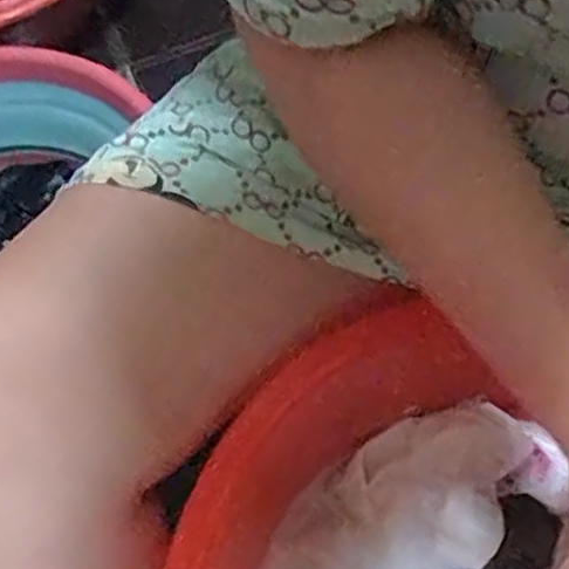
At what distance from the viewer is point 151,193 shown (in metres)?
0.389

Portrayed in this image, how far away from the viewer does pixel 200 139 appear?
0.411 metres

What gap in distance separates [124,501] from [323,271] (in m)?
0.153

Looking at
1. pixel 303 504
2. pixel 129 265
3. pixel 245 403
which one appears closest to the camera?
pixel 129 265

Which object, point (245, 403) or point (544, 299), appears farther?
point (245, 403)

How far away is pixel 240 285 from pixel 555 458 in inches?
9.92

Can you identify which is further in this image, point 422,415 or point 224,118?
point 422,415

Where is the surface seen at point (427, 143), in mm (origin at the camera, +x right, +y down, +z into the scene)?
(67, -66, 379)

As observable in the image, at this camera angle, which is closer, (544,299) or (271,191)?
(544,299)

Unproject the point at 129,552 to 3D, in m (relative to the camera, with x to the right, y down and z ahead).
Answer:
(-0.078, 0.135, 0.408)

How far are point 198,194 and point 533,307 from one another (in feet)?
0.542

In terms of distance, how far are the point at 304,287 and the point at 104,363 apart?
108 millimetres

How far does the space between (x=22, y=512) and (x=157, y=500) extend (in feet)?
0.218

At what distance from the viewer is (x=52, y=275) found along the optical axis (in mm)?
366

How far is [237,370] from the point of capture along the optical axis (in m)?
0.410

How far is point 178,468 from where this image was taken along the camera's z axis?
41.3 centimetres

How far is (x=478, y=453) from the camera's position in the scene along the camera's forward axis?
1.615ft

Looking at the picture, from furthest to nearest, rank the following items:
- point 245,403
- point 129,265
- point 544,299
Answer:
point 245,403, point 129,265, point 544,299

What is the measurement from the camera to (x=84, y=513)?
392 mm

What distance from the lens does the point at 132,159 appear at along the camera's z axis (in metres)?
0.406

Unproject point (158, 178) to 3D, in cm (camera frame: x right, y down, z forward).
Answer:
(-6.2, -5.2, 39.6)

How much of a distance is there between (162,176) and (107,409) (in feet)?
0.382

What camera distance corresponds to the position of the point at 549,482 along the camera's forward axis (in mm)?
521
